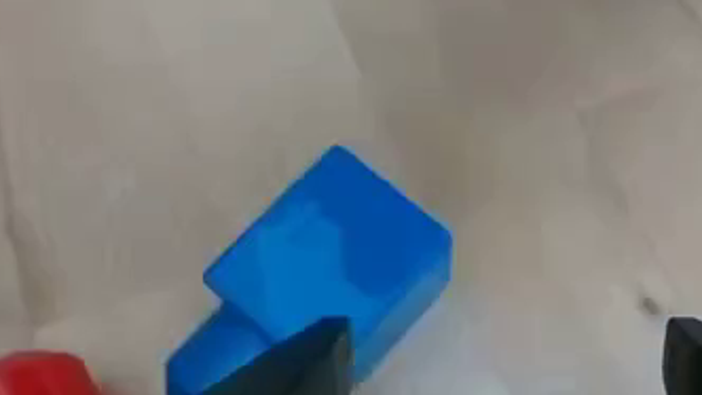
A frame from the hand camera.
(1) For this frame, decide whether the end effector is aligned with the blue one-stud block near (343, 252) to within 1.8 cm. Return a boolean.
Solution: False
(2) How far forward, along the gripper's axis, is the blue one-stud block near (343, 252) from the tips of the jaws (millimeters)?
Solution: 21 mm
